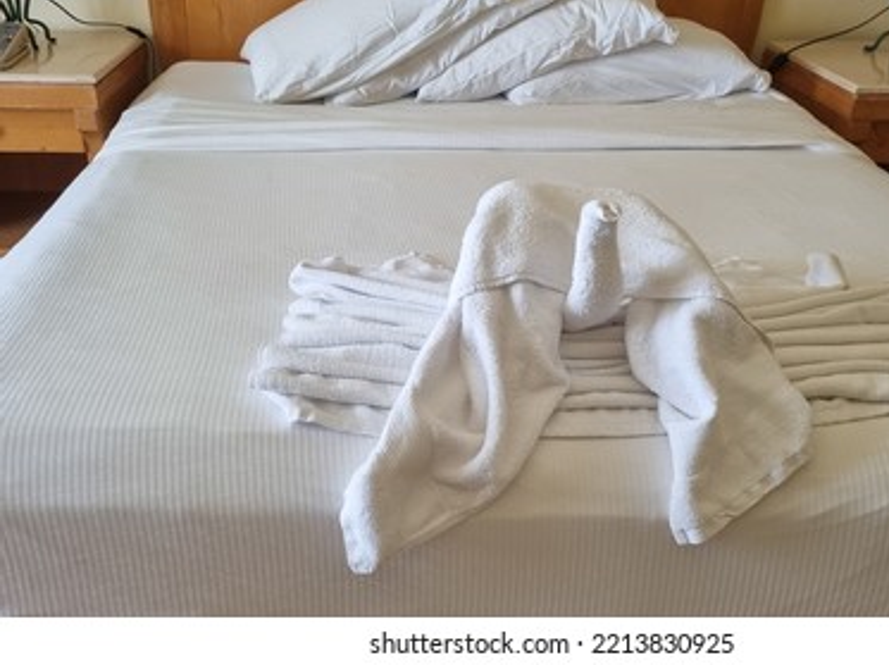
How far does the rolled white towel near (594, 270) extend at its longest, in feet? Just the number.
0.4
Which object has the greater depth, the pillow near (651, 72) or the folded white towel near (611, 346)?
pillow
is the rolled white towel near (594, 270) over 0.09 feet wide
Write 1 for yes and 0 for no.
1
